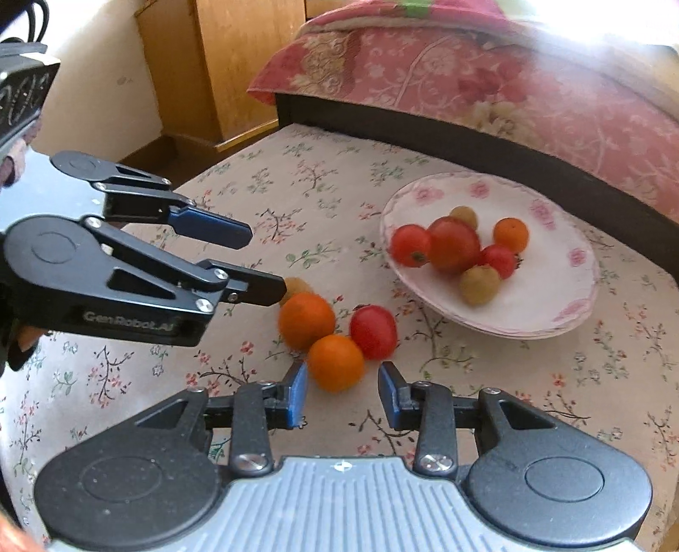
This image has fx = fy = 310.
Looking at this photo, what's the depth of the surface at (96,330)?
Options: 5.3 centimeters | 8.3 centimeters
8.3 centimeters
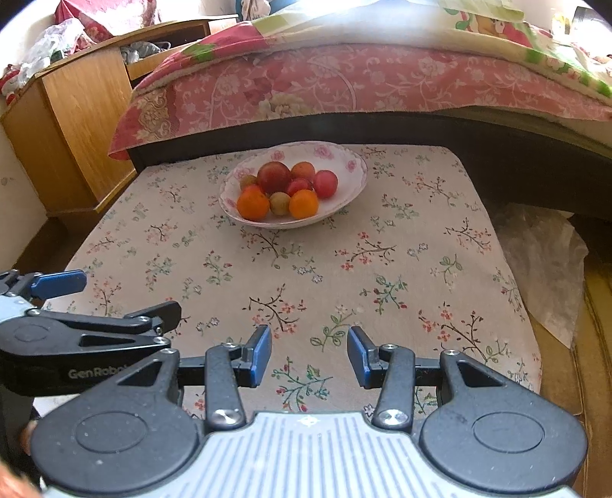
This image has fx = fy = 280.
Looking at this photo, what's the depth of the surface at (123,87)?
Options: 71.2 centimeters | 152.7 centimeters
71.2 centimeters
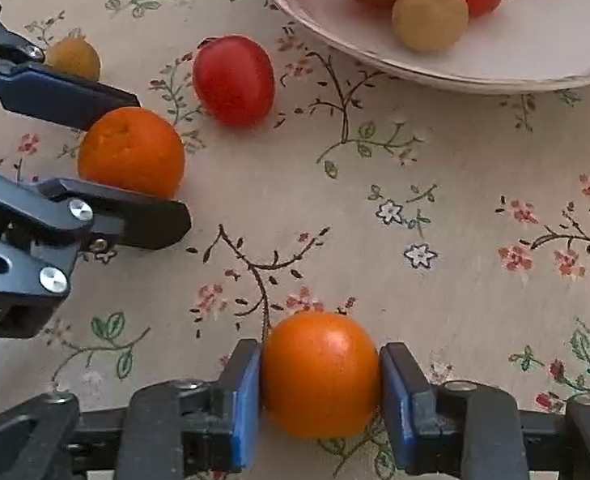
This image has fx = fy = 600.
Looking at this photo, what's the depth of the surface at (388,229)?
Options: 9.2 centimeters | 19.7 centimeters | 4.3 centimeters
19.7 centimeters
